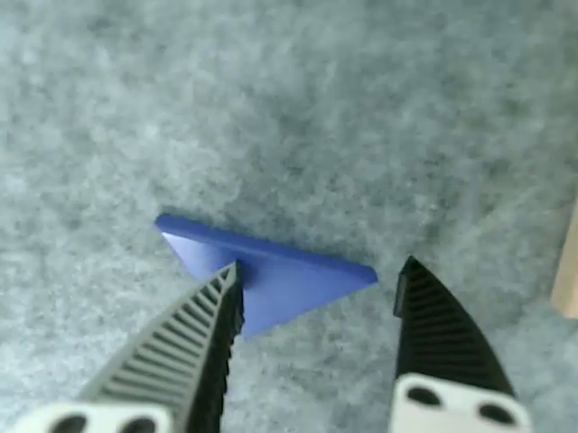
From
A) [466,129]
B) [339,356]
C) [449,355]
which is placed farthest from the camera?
[339,356]

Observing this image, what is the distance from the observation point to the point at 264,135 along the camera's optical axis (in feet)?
0.353

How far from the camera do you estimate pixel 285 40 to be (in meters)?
0.097

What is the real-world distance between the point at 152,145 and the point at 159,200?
0.016 meters

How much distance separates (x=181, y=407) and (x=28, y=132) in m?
0.079

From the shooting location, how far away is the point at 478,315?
13.7cm

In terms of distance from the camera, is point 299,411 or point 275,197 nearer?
point 275,197

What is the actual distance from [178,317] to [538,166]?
10.5 centimetres

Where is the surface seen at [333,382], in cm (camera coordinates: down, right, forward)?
(6.1, 1.7, 14.9)

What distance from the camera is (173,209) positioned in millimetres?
116

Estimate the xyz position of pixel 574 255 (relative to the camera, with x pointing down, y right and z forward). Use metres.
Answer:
(0.012, 0.089, 0.127)

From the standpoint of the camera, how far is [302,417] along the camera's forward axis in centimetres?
15.7

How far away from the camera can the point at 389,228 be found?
121mm

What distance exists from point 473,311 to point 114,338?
0.395ft

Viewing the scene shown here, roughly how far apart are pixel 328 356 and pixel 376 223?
5.4cm

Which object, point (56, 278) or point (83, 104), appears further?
point (56, 278)

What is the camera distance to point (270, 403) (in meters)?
0.153

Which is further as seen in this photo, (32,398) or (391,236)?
(32,398)

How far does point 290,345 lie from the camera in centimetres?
14.1

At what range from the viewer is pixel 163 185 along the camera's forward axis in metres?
0.113

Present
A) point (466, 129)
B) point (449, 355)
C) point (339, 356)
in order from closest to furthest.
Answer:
point (449, 355), point (466, 129), point (339, 356)

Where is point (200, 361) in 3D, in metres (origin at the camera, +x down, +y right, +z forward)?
(0.030, -0.018, 0.086)
